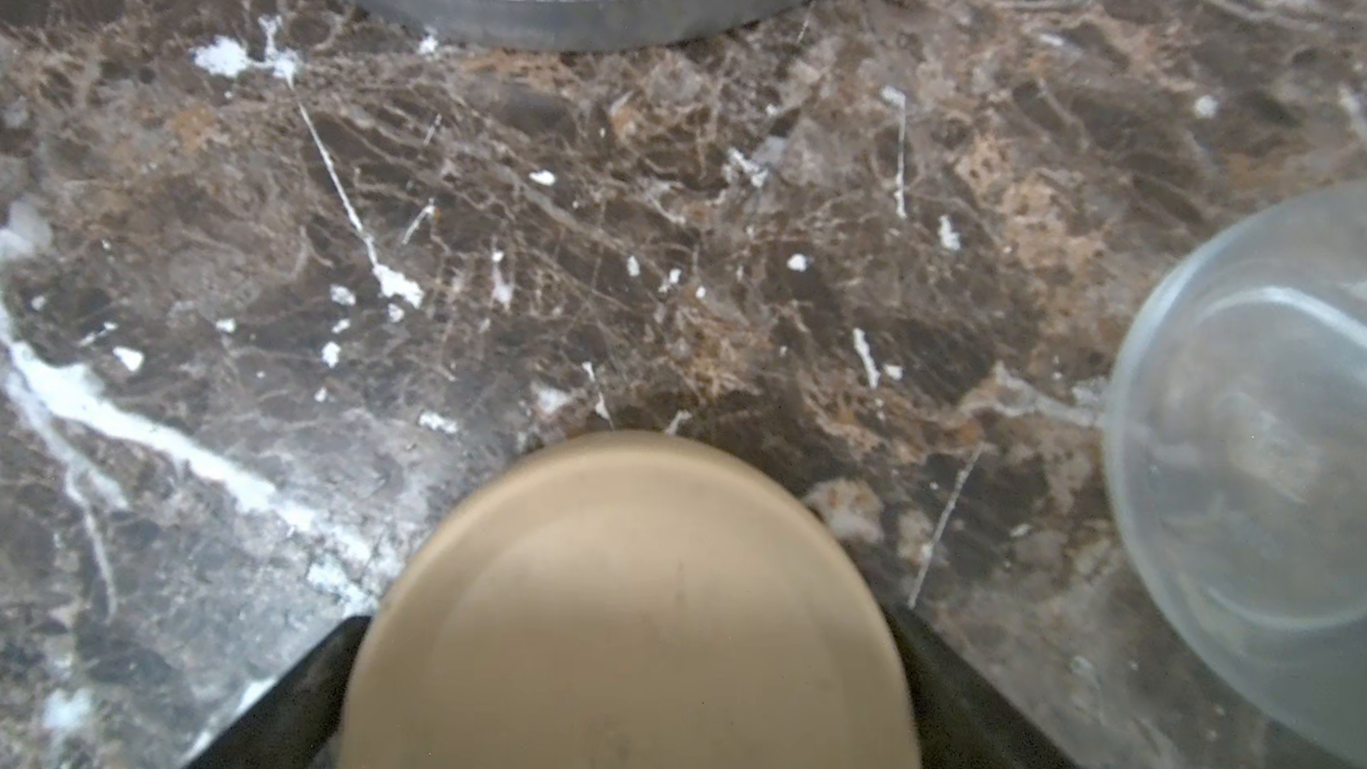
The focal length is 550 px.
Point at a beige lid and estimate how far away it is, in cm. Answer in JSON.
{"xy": [628, 650], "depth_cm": 7.5}
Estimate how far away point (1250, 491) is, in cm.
10.1
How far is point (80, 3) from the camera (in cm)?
11.0
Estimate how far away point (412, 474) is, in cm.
10.2
